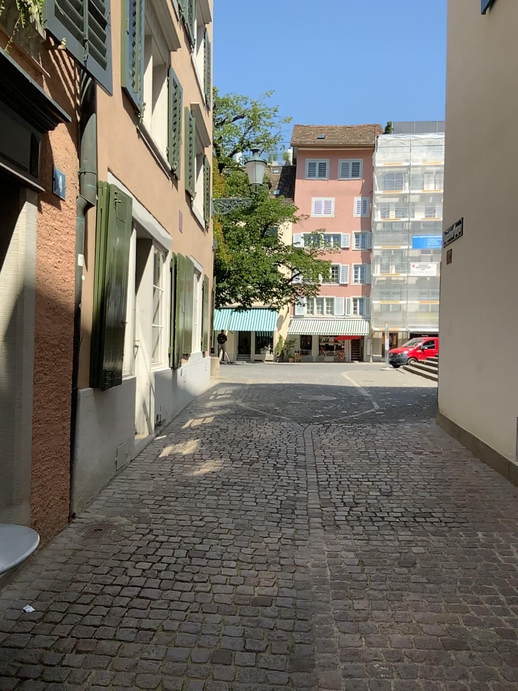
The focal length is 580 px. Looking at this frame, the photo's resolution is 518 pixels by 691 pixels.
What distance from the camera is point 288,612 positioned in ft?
9.09

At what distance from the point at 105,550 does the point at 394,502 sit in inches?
85.2

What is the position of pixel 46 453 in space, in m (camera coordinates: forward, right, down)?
(3.46, -1.28, 0.66)

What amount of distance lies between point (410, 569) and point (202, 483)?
6.72ft

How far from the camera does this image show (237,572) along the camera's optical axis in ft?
10.4

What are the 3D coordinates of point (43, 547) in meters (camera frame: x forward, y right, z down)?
(3.38, -1.27, 1.20)

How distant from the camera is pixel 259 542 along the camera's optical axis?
360 centimetres

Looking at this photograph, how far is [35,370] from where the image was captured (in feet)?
10.7

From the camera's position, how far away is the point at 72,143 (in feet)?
12.0

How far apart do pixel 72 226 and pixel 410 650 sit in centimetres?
302

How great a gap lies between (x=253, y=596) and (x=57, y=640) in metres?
0.95

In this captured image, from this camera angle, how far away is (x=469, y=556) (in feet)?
11.2

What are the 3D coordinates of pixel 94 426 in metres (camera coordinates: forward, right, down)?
(4.50, -1.29, 0.65)

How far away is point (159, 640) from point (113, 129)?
4062 millimetres

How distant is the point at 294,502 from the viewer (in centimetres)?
437

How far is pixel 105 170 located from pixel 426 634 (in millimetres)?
3911

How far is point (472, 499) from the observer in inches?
175

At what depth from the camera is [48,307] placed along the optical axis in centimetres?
343
